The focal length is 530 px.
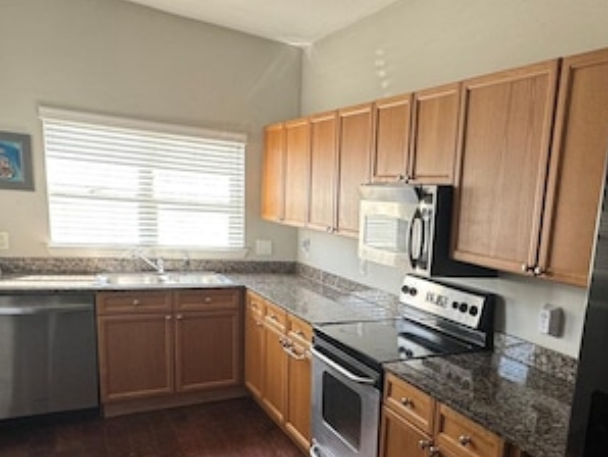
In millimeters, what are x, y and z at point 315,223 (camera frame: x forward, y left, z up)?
(3724, -118, 10)

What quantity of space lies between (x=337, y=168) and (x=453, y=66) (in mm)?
930

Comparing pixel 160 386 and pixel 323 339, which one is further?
pixel 160 386

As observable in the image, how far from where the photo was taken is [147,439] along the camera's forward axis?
3517mm

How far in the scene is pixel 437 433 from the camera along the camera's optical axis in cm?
179

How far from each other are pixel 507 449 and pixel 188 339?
2.88 meters

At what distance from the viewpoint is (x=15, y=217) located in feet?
14.1

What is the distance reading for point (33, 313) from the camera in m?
3.69

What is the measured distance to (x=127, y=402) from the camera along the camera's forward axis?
3.92 metres

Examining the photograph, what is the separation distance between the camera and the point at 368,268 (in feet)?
12.0

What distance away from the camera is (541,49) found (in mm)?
2279

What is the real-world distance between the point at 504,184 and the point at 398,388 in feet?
3.04

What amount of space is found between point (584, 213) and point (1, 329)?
11.2ft

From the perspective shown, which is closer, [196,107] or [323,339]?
[323,339]

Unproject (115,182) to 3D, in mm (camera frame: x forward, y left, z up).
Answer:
(4503, 1295, 277)

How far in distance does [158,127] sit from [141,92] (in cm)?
25

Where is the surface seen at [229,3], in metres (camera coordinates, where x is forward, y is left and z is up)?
(4.01, 0.40, 1.43)

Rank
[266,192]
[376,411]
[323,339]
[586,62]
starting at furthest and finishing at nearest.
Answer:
[266,192] → [323,339] → [376,411] → [586,62]

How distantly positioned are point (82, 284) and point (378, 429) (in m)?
2.44

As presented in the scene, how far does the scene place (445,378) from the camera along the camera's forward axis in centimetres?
193

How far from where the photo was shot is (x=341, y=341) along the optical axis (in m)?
2.50

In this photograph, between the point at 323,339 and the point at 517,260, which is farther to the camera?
the point at 323,339

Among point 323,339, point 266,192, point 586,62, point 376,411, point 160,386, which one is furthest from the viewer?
point 266,192
